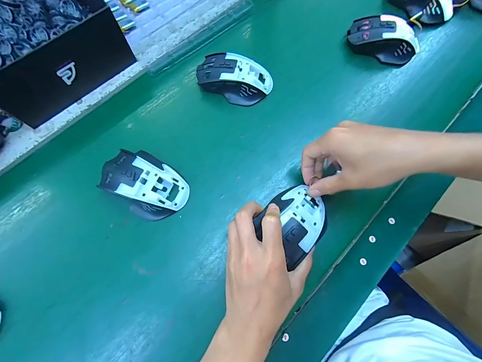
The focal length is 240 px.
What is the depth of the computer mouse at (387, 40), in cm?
38.8
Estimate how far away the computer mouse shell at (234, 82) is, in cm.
35.8
